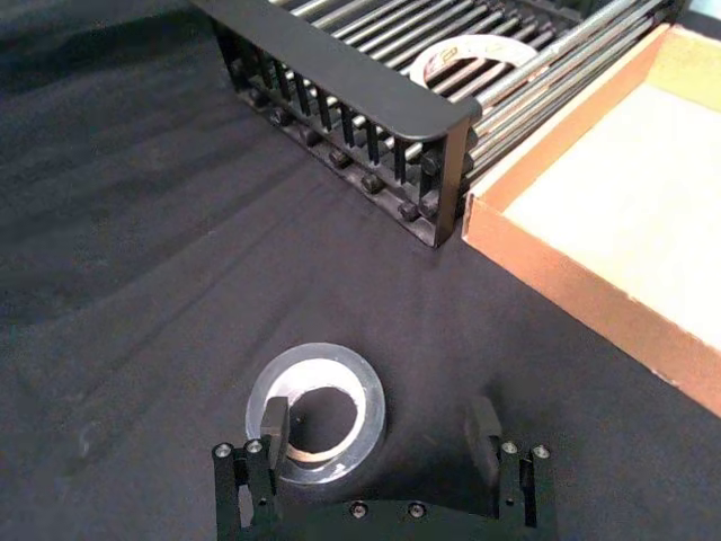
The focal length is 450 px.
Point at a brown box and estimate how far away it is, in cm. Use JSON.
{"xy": [599, 211], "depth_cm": 25.3}
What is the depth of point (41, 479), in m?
0.203
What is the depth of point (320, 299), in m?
0.241
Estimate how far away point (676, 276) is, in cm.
22.6
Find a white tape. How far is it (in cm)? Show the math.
Pixel: (512, 51)
Opposite edges: (410, 69), (523, 42)
Size in the image = √((523 − 410)² + (69 − 42)²) = 116 px
True size ≈ 8.4 cm
Distance = focal length × true size ÷ size in the image = 450 × 8.4 ÷ 116 = 32.6 cm
